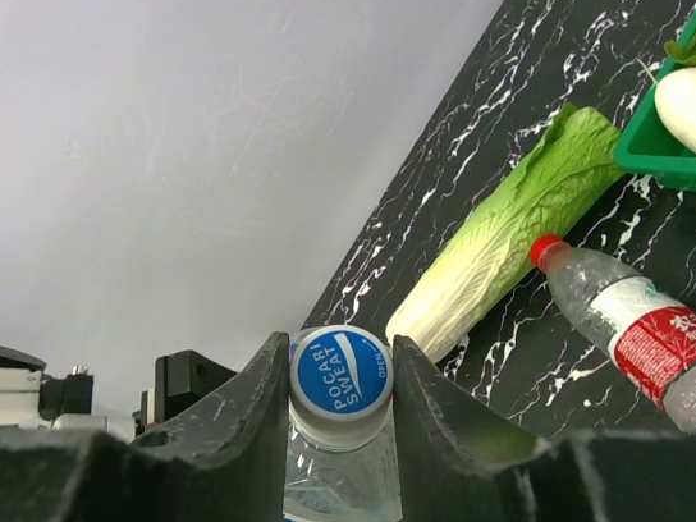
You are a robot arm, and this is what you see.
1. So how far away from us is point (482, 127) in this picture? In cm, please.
~67 cm
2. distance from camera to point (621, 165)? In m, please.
~0.40 m
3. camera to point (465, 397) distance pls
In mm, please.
~95 mm
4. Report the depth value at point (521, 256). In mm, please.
~458 mm
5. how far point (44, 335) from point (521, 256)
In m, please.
~0.68 m
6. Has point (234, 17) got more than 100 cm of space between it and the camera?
no
